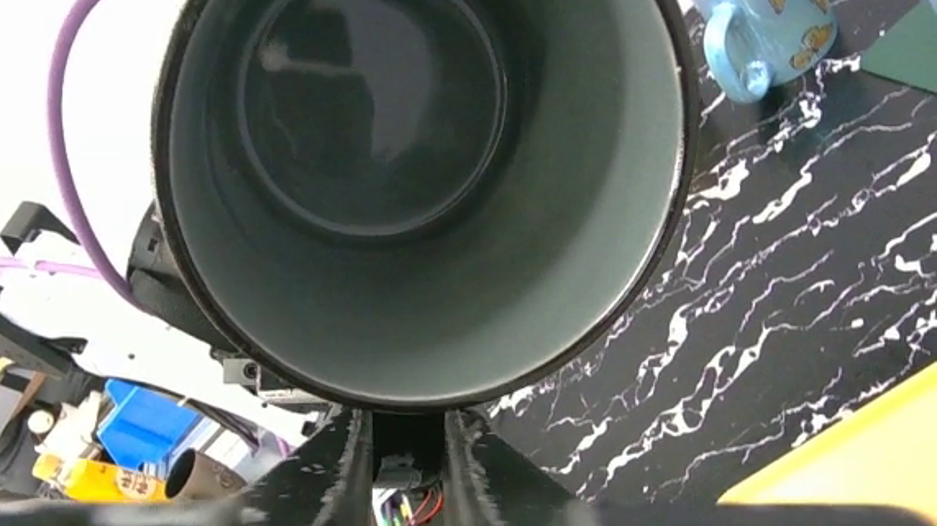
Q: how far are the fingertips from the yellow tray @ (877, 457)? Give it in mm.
Roughly 346 millimeters
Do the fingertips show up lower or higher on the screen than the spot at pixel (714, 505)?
Higher
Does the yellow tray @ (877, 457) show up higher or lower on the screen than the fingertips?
Lower
